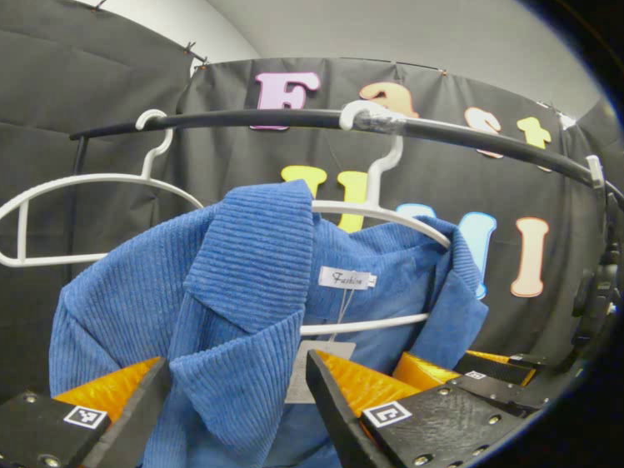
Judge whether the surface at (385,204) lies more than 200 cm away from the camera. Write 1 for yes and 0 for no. 0
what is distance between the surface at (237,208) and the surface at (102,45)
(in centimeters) 125.5
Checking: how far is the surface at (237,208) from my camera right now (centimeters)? 13.9
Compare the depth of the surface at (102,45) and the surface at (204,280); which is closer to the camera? surface at (204,280)
